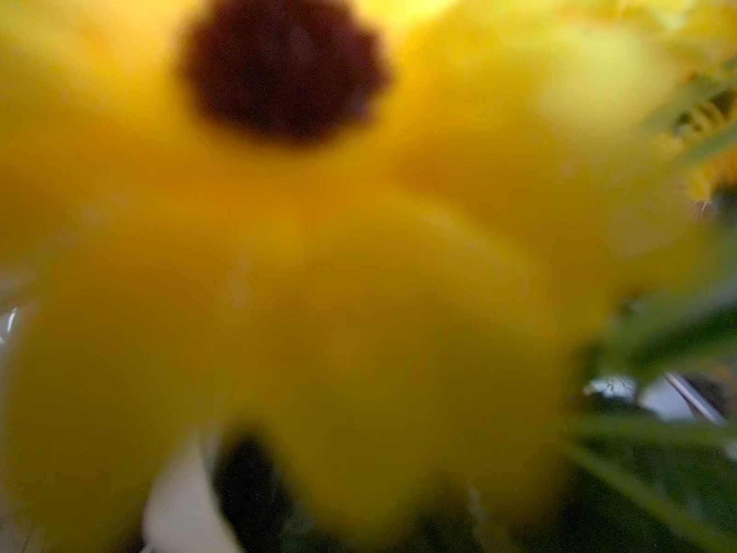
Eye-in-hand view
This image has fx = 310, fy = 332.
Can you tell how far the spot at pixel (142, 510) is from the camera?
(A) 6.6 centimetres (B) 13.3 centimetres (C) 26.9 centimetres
(A)
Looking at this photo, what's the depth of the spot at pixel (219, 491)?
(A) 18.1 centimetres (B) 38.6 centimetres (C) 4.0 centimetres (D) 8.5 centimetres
(D)
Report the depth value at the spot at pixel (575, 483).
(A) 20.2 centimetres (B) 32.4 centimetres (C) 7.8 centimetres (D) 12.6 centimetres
(C)
